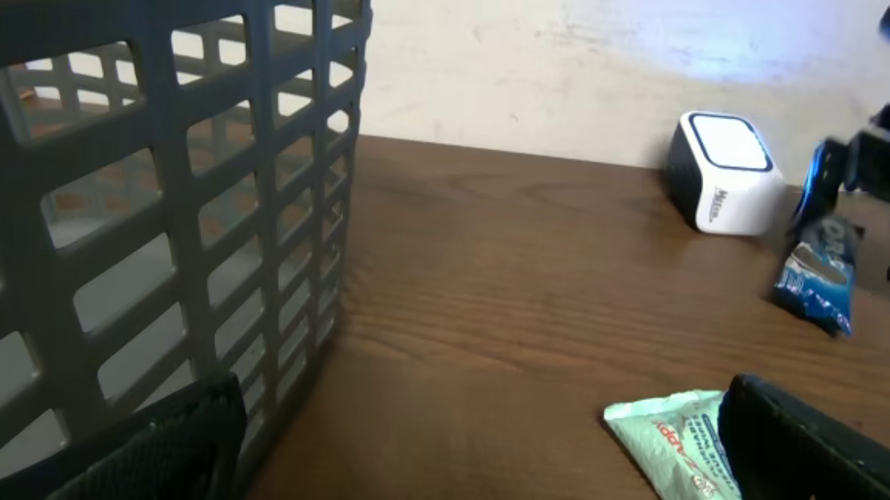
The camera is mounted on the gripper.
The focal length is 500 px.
To center the green packet located at (666, 428) on the tool axis, the gripper moves 10.3 centimeters right and 14.6 centimeters down.
The gap from the gripper tips to the white barcode scanner is around 44.7 centimeters.
I need to move sideways to line up with the blue packet located at (813, 286), and the move is 26.4 centimeters right.
Looking down the gripper's axis, the fingertips are behind the green packet located at (666, 428) by 12.3 centimeters.
